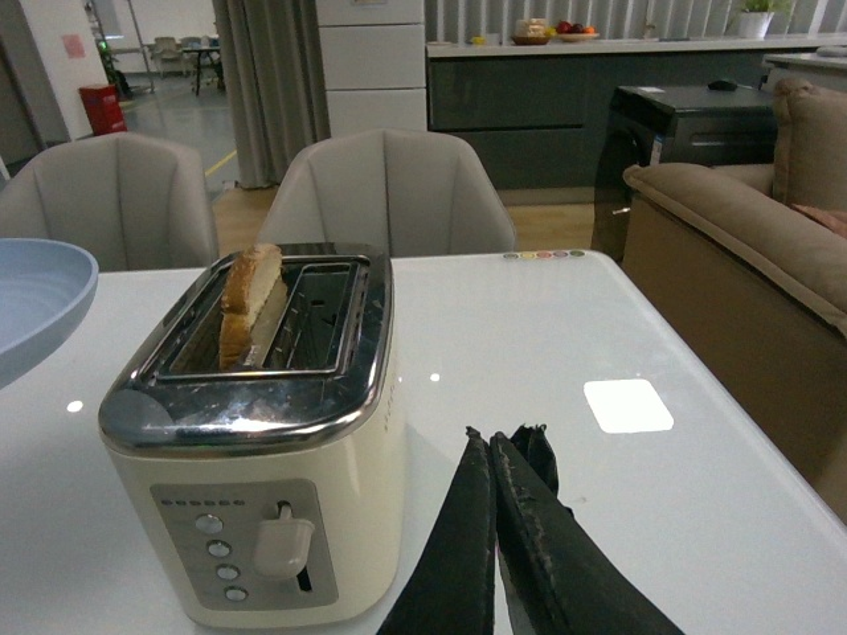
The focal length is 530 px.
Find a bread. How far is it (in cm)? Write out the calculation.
Pixel: (254, 274)
Edge pixels: (218, 357), (268, 243)
Apparent size = sqrt((268 - 218)^2 + (357 - 243)^2) = 124 px
Real size: about 8.3 cm
Distance = focal length * real size / apparent size = 530 * 8.3 / 124 = 35.5 cm
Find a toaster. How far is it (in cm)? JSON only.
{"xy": [260, 468], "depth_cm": 25.5}
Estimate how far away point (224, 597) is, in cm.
31.2
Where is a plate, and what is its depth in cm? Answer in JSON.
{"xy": [48, 277], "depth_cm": 30.7}
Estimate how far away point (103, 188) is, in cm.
101.9
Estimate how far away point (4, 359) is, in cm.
22.1
